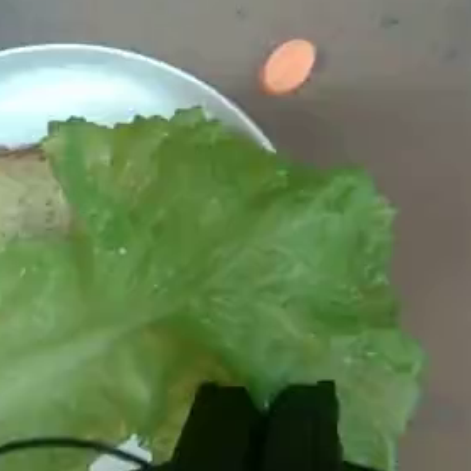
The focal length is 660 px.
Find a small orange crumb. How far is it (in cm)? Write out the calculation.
Position in the image: (290, 66)
Endpoints: (265, 90), (313, 42)
Size in the image = sqrt((313 - 265)^2 + (90 - 42)^2) = 68 px
Physical size ≈ 2.8 cm
Distance from the camera = focal length * physical size / size in the image = 660 * 2.8 / 68 = 27.2 cm
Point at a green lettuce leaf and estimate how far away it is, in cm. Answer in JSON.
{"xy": [94, 343], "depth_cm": 14.6}
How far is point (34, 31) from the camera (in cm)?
25.2
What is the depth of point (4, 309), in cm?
14.8
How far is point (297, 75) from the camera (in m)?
0.273
